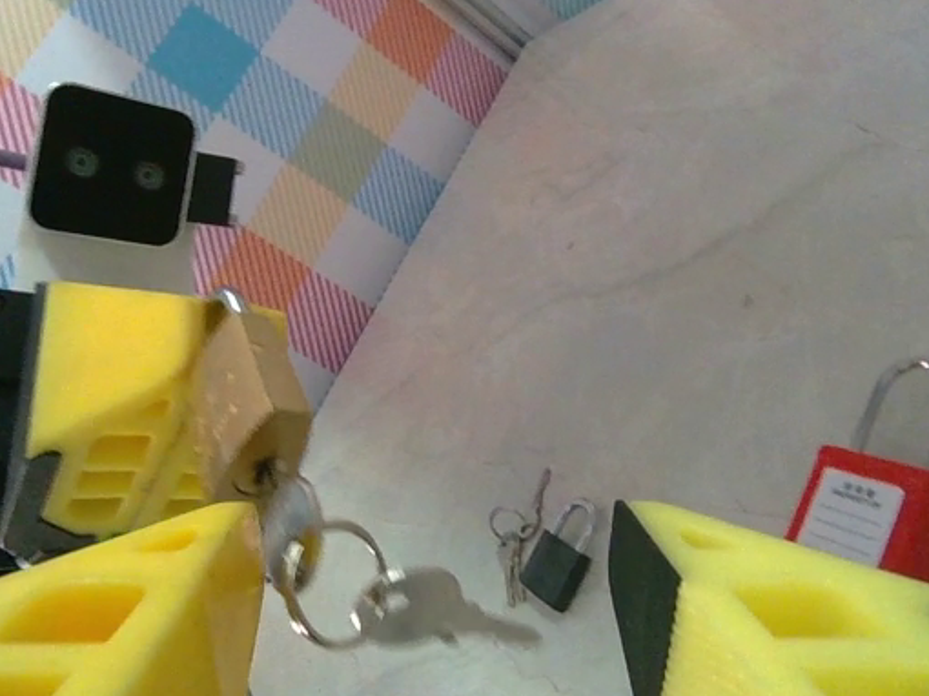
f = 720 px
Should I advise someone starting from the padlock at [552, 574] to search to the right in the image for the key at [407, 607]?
No
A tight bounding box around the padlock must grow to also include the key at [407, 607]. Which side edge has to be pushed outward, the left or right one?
Left
